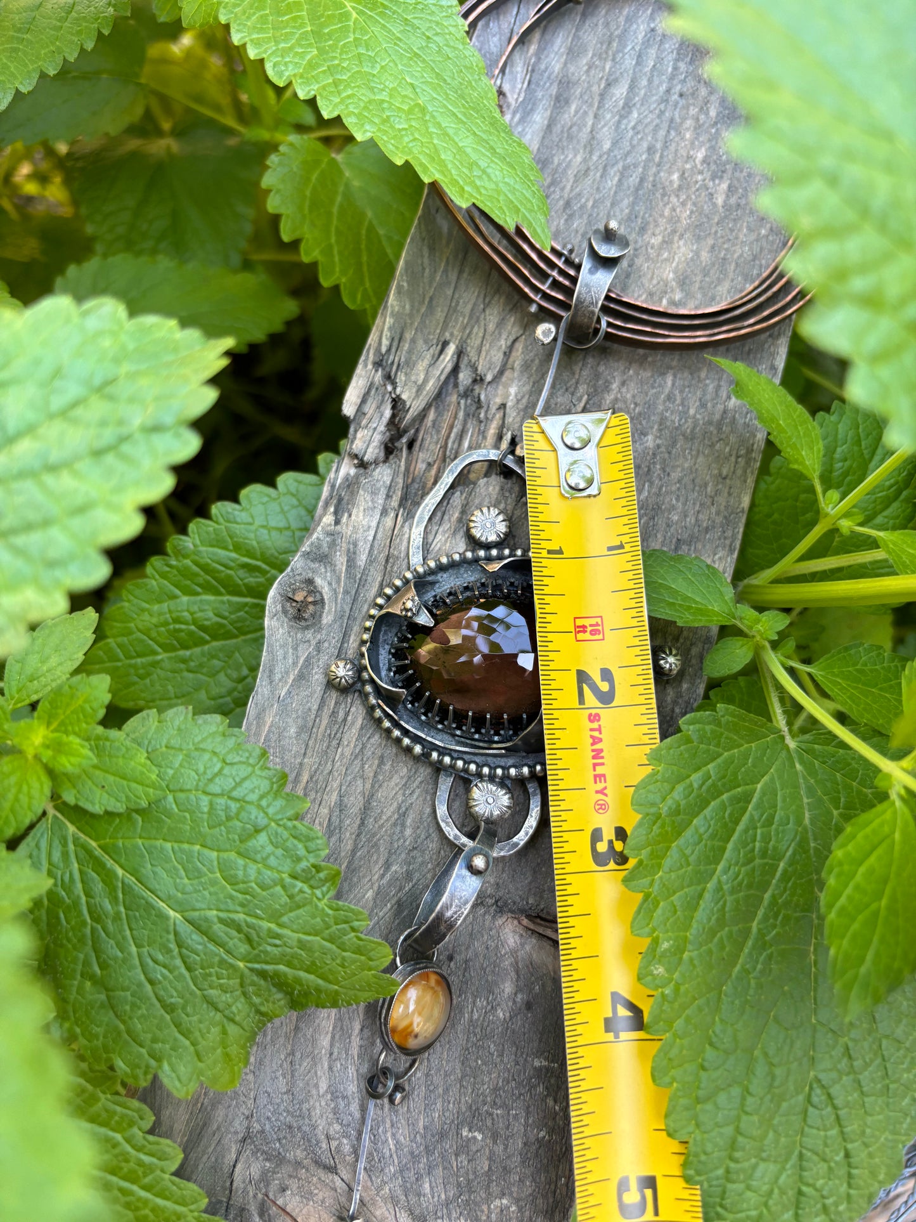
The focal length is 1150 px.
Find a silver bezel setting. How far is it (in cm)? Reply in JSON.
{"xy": [435, 736], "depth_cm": 20.1}
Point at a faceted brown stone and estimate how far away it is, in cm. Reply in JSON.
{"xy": [482, 659], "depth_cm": 19.8}
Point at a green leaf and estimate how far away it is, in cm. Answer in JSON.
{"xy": [196, 914], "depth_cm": 17.8}
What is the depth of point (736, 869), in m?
0.183
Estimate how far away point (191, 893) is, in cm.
17.9
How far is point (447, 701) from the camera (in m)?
0.200
